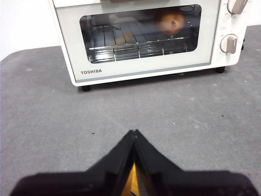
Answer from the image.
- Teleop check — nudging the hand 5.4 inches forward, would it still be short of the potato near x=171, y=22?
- yes
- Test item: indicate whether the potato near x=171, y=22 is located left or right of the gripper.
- right
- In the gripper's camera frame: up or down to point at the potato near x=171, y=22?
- up
